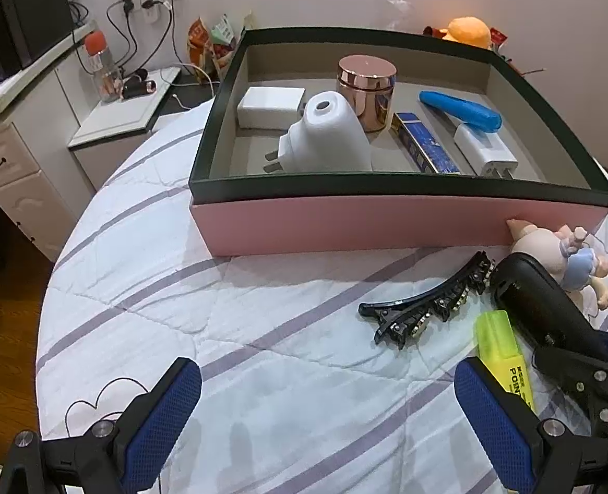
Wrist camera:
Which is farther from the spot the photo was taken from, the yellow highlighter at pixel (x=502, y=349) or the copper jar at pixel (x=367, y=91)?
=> the copper jar
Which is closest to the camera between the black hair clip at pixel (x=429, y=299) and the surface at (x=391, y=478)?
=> the surface at (x=391, y=478)
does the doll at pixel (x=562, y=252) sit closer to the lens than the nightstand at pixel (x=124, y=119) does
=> yes
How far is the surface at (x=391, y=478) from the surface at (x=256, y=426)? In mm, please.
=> ~69 mm
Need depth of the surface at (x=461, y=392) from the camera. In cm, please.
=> ~9.6 cm
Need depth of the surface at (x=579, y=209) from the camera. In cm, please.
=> ~15.8 cm
